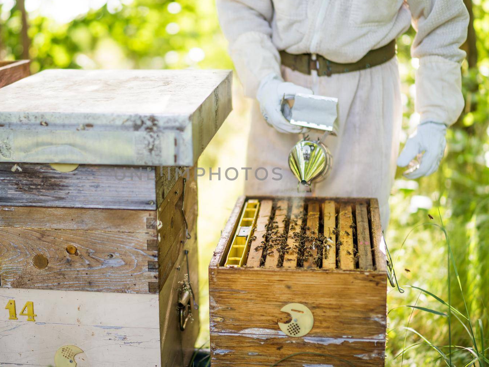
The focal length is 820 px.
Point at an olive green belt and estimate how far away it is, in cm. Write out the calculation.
Pixel: (334, 67)
Opposite edges: (282, 64), (394, 55)
Span in the image = √((394 − 282)² + (64 − 55)²) = 112 px
True span ≈ 33.5 cm
Distance from the camera = focal length × true span / span in the image = 820 × 33.5 / 112 = 245.3 cm
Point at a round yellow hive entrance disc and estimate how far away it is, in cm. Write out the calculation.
Pixel: (297, 320)
Opposite edges: (294, 336), (300, 303)
Span in the image = √((300 − 294)² + (336 − 303)²) = 34 px
True span ≈ 7.8 cm
Distance from the camera = focal length × true span / span in the image = 820 × 7.8 / 34 = 188.1 cm
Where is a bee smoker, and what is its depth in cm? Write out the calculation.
Pixel: (307, 148)
Opposite edges: (310, 190), (312, 95)
Span in the image = √((312 − 310)² + (190 − 95)²) = 95 px
True span ≈ 26.6 cm
Distance from the camera = focal length × true span / span in the image = 820 × 26.6 / 95 = 229.6 cm
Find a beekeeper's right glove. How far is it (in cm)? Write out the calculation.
Pixel: (274, 100)
Opposite edges: (272, 73), (284, 132)
Span in the image = √((284 − 272)² + (132 − 73)²) = 60 px
True span ≈ 16.8 cm
Distance from the camera = focal length × true span / span in the image = 820 × 16.8 / 60 = 229.6 cm
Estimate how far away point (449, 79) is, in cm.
238.0
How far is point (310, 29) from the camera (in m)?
2.358
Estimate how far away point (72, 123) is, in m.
1.818
